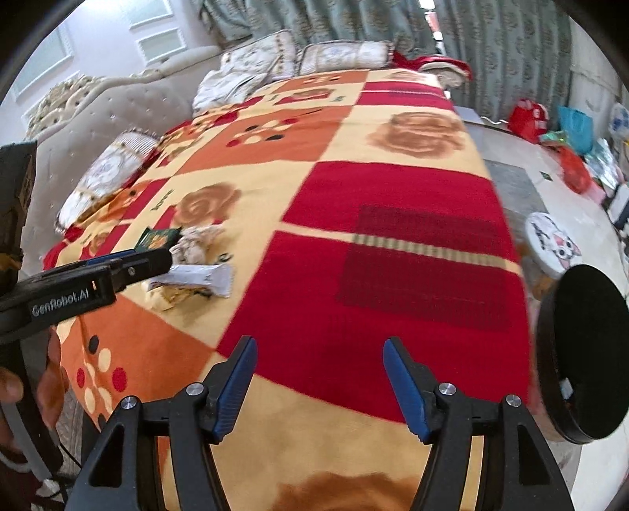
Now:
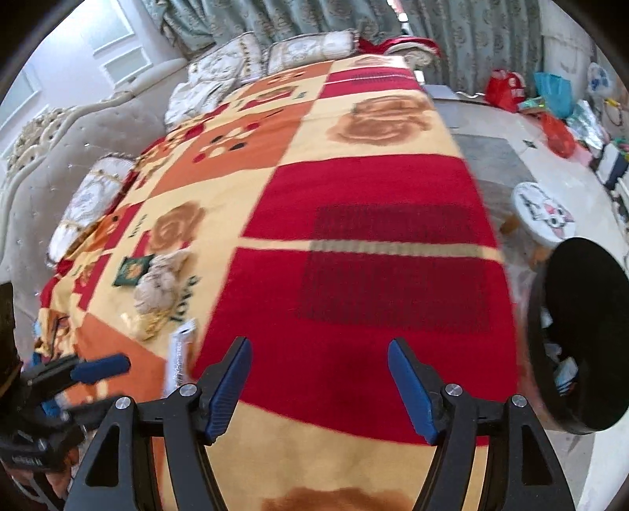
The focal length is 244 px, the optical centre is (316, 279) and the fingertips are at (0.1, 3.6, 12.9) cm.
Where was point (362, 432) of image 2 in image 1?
[386, 416]
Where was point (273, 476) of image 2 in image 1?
[292, 459]
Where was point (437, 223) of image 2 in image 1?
[468, 233]
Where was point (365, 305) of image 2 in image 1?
[401, 298]
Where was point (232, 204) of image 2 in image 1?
[270, 190]
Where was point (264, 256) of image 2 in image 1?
[303, 241]
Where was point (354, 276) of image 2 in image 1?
[391, 270]
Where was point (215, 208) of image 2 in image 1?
[252, 191]
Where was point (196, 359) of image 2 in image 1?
[223, 333]
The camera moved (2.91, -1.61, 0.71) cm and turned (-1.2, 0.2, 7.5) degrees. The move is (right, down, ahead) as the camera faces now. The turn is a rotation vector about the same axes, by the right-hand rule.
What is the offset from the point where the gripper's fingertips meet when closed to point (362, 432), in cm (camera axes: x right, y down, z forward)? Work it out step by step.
Match in image 1: (386, 416)
Lens distortion: too large to triangulate
Estimated depth ≈ 12.2 cm
Right of the camera ≈ 2.7 cm
Down from the camera ≈ 9.1 cm
Offset = (right, down, depth) - fingertips = (2.7, 9.1, 12.2) - (0.1, 3.6, 12.9) = (2.6, 5.5, -0.7) cm
Would the fingertips close on that exact spot? no
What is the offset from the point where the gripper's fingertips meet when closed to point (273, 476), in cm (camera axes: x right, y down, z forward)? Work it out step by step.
Match in image 1: (292, 459)
Lens distortion: too large to triangulate
Estimated depth ≈ 11.8 cm
Right of the camera ≈ -2.8 cm
Down from the camera ≈ 12.9 cm
Offset = (right, down, depth) - fingertips = (-2.8, 12.9, 11.8) - (0.1, 3.6, 12.9) = (-2.9, 9.3, -1.1) cm
Would the fingertips close on that exact spot? no
